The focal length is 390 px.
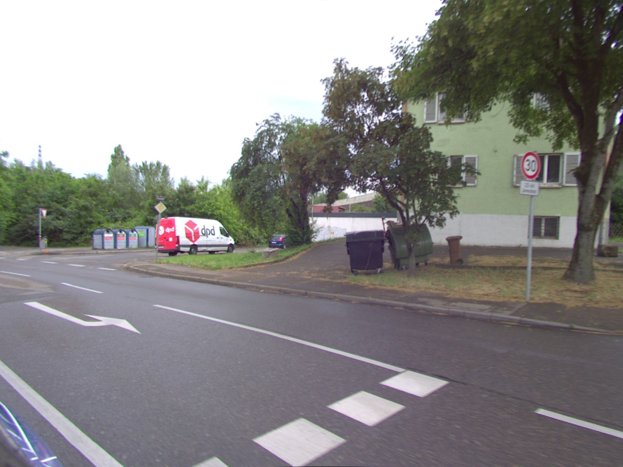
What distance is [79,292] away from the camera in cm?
1133

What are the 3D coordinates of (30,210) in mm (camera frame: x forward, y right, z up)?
(42587, -29903, 2389)

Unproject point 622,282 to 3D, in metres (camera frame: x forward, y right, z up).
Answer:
(8.61, 7.09, -1.09)

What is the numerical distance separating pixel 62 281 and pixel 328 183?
32.0ft

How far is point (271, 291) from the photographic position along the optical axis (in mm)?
11227

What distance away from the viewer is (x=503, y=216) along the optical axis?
1665 cm

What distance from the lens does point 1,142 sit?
113 feet

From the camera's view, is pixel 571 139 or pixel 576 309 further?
pixel 571 139

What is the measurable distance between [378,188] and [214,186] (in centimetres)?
3712

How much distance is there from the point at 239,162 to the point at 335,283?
11.6 m

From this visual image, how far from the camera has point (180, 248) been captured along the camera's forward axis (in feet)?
84.3

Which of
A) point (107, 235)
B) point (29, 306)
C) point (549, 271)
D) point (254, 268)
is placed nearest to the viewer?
point (29, 306)

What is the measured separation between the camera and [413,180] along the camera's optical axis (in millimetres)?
10881

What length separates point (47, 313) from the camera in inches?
325

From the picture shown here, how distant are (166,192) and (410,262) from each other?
1481 inches

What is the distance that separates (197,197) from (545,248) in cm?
3545

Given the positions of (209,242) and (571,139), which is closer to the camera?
(571,139)

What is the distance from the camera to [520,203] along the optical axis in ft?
53.8

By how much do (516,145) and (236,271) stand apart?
12.9m

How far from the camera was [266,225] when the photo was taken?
747 inches

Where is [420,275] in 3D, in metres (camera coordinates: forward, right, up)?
(11.90, 3.38, -1.27)

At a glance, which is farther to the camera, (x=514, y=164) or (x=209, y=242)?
(x=209, y=242)

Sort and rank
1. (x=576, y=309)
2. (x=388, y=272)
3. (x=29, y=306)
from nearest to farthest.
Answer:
(x=576, y=309) → (x=29, y=306) → (x=388, y=272)
